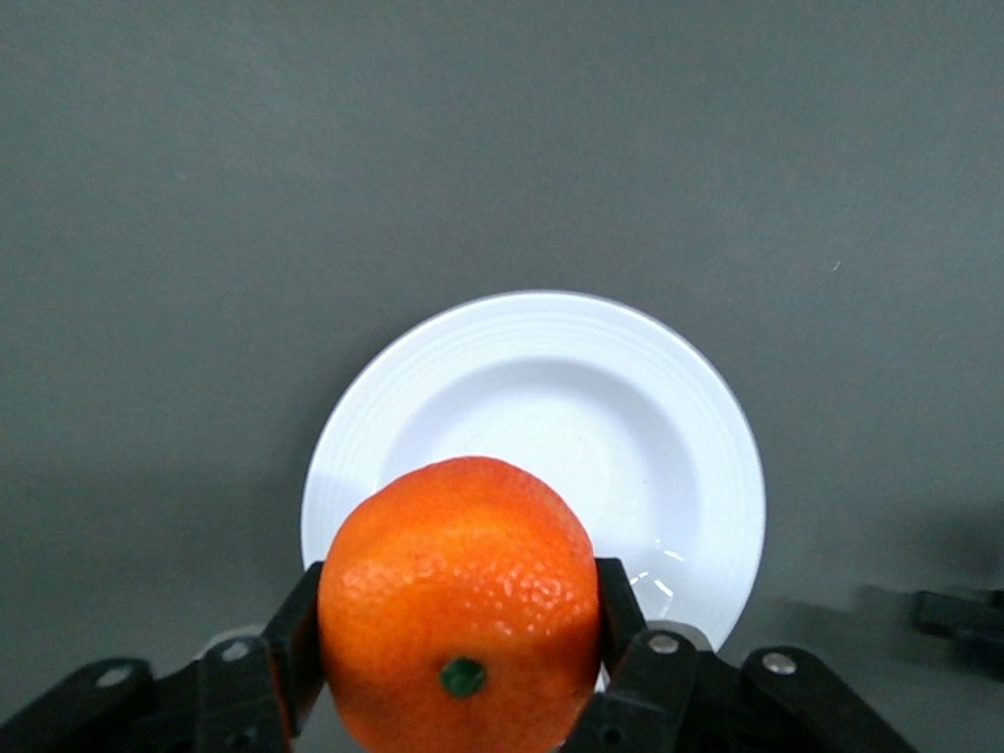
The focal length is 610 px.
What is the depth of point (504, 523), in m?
0.13
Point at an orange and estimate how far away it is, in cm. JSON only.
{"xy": [458, 600], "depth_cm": 12.0}
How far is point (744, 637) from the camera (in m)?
0.34
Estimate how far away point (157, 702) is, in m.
0.11
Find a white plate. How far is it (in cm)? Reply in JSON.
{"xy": [567, 385], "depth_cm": 29.8}
